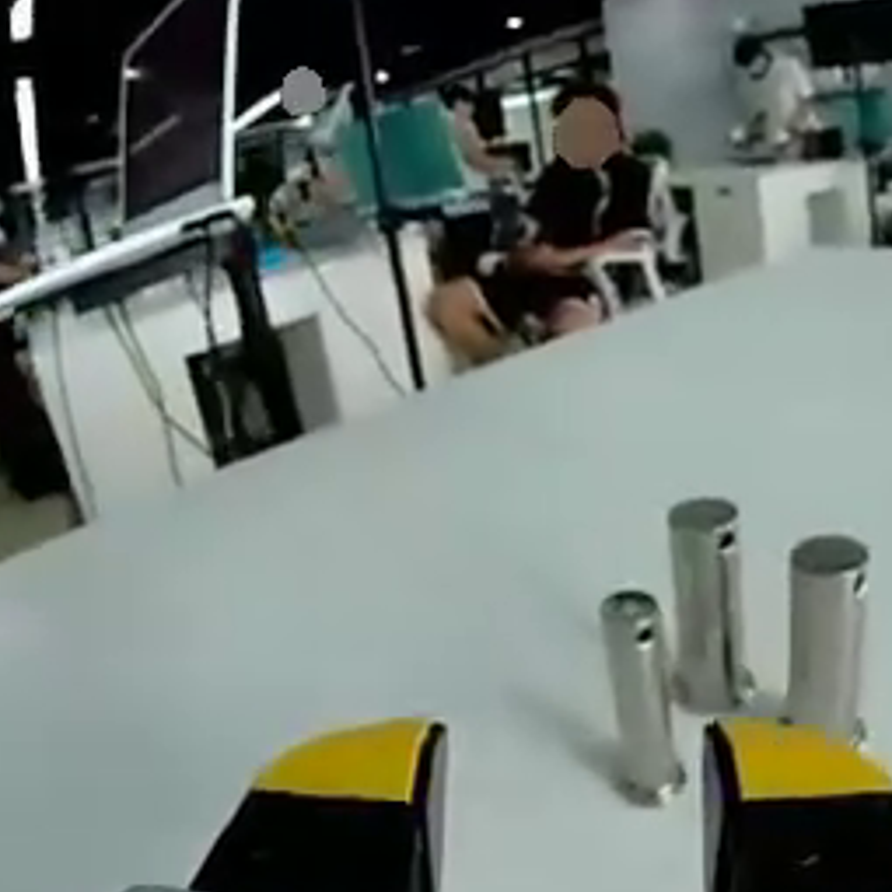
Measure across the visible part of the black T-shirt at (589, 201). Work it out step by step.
Physical size ≈ 39.8 cm
Opposite edges: (529, 205), (647, 198)
Size in the image = √((647 − 529)² + (205 − 198)²) = 118 px
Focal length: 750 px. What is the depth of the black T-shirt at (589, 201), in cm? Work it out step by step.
Depth = focal length × physical size / size in the image = 750 × 39.8 / 118 = 253.0 cm
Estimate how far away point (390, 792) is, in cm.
8.2
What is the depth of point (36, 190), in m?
3.94
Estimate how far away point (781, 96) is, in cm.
414.5
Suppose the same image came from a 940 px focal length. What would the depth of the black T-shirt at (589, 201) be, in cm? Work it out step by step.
Depth = focal length × physical size / size in the image = 940 × 39.8 / 118 = 317.1 cm
